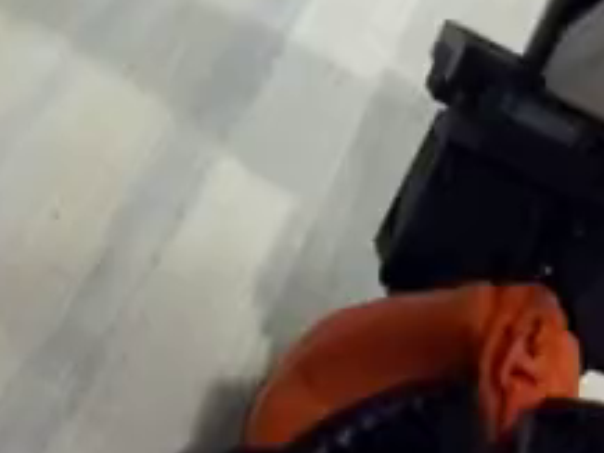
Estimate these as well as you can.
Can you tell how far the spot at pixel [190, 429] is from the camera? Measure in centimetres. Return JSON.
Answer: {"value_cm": 37.4}
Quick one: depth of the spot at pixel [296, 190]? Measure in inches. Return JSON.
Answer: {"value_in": 17.1}
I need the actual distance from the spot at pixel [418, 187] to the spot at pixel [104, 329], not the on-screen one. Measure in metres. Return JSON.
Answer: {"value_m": 0.134}
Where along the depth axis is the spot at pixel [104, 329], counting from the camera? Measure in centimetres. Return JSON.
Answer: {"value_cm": 37.7}
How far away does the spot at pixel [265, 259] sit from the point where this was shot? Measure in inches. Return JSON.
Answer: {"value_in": 16.3}
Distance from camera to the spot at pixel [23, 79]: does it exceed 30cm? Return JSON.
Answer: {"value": true}
